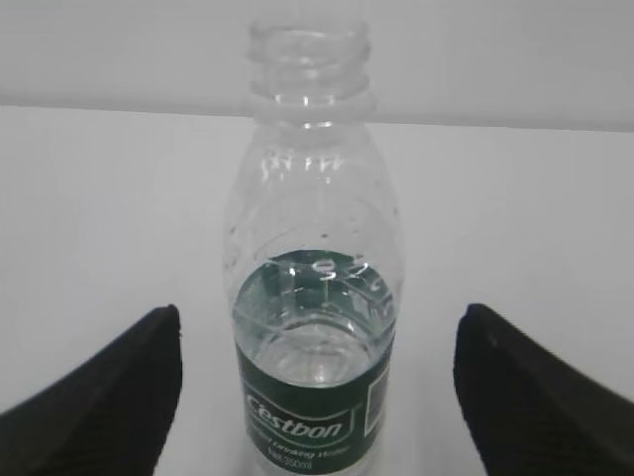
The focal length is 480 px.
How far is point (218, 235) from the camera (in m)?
0.33
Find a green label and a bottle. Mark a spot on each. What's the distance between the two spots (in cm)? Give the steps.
Green label: at (309, 430), depth ≈ 15.9 cm
Bottle: at (320, 202), depth ≈ 36.4 cm
Difference in the image plane ≈ 8.1 cm
Depth difference = 36.4 - 15.9 = 20.5 cm
Straight-line distance = √(difference in the image plane² + depth difference²) = √(8.1² + 20.5²) = 22.0 cm
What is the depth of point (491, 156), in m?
0.41
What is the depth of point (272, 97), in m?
0.49
